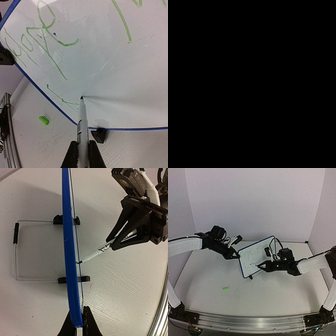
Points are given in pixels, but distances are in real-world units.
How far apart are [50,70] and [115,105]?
0.084 m

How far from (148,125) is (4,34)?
21.5 cm

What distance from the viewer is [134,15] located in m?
0.063

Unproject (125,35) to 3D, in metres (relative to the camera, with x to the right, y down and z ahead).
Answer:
(0.029, -0.033, 0.075)

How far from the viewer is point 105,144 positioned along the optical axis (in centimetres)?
19.5

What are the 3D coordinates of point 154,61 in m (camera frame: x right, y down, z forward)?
(0.054, -0.017, 0.080)

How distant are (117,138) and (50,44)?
7.01 inches

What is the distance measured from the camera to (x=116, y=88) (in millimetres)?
115

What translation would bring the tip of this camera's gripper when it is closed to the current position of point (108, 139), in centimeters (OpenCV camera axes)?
(4.1, 4.8, 10.3)

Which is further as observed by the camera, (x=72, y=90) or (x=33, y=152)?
(x=33, y=152)

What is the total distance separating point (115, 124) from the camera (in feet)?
0.562

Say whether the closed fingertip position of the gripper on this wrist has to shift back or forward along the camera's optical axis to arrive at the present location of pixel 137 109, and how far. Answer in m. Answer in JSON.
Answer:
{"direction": "forward", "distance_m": 0.034}

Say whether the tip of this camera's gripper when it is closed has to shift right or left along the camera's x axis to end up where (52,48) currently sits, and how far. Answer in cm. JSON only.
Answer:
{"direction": "left", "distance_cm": 3.2}

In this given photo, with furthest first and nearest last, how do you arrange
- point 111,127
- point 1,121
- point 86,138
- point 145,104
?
1. point 1,121
2. point 111,127
3. point 145,104
4. point 86,138

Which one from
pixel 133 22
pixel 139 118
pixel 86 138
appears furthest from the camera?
pixel 139 118

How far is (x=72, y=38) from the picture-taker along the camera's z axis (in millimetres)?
91

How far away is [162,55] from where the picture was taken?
74mm

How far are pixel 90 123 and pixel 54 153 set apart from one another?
134 millimetres

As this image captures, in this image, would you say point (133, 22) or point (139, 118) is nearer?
point (133, 22)

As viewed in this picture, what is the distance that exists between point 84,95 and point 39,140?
246mm

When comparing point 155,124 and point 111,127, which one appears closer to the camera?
point 155,124

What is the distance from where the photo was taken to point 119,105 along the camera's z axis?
134mm

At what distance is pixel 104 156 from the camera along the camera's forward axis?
18.4 cm

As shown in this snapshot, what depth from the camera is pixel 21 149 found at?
1.072 ft

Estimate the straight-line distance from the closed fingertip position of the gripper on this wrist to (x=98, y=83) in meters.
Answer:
0.059

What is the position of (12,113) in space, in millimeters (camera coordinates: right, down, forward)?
(-334, 138, 489)

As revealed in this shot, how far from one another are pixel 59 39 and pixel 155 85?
0.093m
